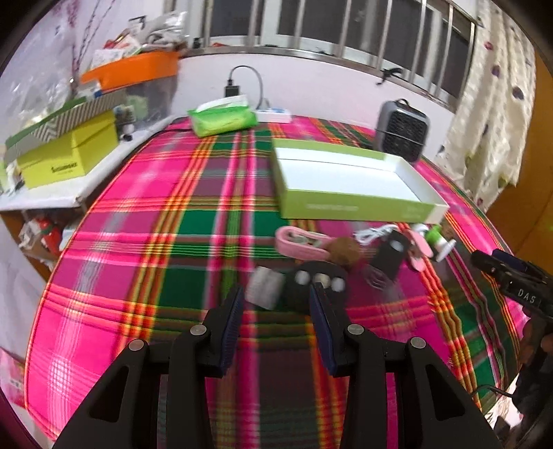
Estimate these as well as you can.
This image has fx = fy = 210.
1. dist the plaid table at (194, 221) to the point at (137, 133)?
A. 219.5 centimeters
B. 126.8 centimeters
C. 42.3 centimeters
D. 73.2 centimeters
C. 42.3 centimeters
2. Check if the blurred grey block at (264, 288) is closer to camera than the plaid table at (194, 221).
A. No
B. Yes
B. Yes
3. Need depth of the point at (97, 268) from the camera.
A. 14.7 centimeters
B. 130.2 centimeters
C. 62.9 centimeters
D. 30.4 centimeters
A. 14.7 centimeters
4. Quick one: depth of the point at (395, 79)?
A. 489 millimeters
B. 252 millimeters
A. 489 millimeters
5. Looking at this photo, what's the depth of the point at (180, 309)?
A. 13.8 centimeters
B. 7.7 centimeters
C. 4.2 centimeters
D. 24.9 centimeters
A. 13.8 centimeters
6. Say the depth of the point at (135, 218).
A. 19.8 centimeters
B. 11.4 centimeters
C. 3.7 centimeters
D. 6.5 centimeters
A. 19.8 centimeters
